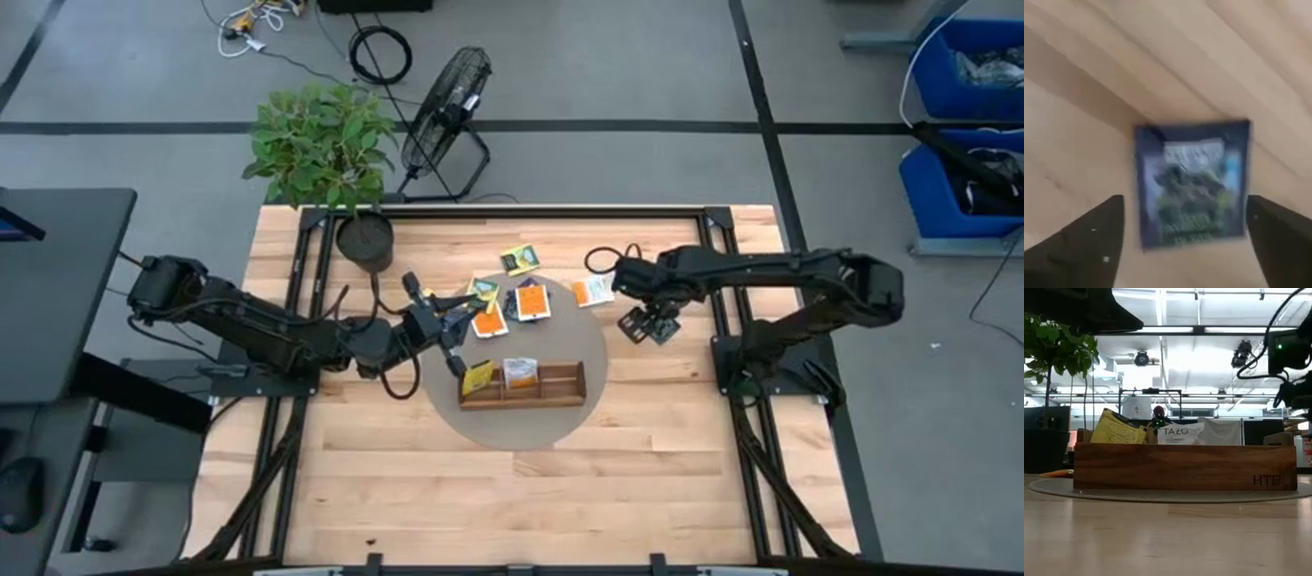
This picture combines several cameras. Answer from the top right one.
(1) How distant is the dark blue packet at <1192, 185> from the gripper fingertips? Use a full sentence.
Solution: Measured from the fingertips, the dark blue packet at <1192, 185> is 2.0 inches away.
